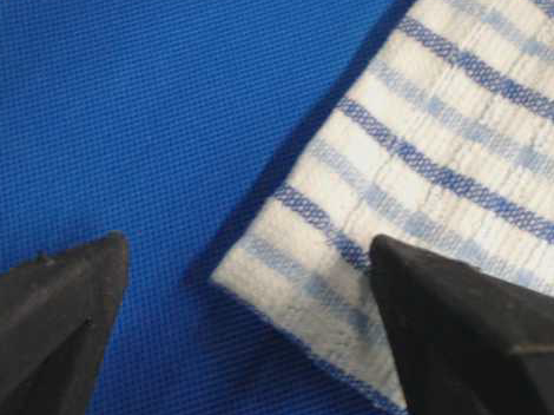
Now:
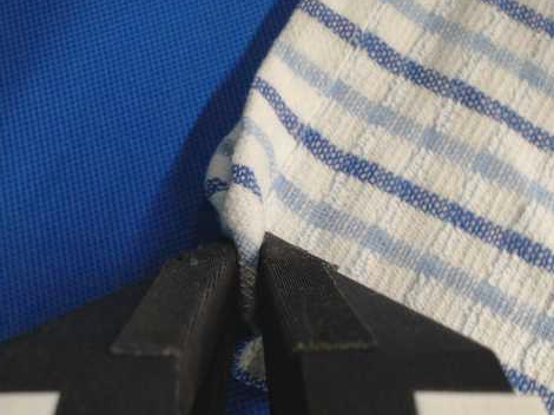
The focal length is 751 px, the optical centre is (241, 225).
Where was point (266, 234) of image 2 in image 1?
moved
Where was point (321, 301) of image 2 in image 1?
on the gripper
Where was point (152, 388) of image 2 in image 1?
on the gripper
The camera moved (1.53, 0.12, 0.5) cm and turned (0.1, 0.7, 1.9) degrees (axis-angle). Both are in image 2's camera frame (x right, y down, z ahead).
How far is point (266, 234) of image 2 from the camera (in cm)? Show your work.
In image 1: it moved, so can't triangulate
Estimated depth ≈ 15.2 cm
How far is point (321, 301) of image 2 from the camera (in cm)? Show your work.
In image 1: it moves with the camera, so can't triangulate
Estimated depth ≈ 11.0 cm
